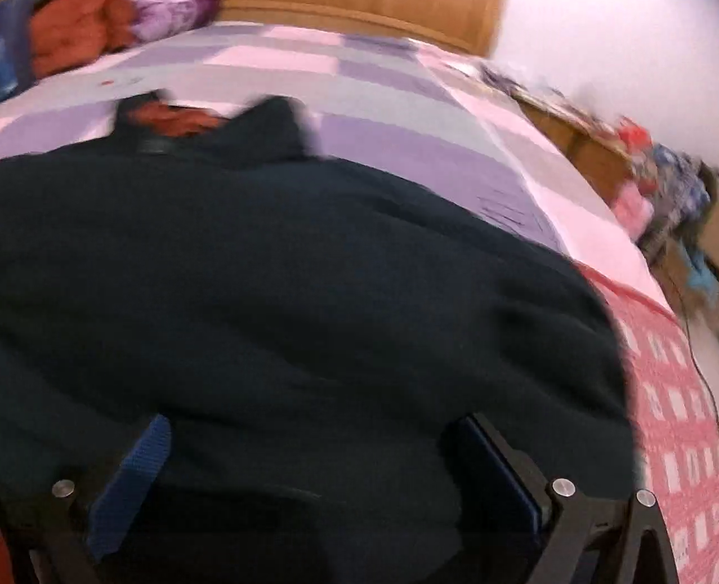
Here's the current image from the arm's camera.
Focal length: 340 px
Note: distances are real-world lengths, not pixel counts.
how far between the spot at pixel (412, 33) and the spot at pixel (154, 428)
171.9 centimeters
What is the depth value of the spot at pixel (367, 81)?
65.5 centimeters
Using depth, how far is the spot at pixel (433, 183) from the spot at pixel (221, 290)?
29.7 centimeters
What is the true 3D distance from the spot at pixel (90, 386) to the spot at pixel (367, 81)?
75.9 centimeters
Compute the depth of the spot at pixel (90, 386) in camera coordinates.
9.4 centimeters
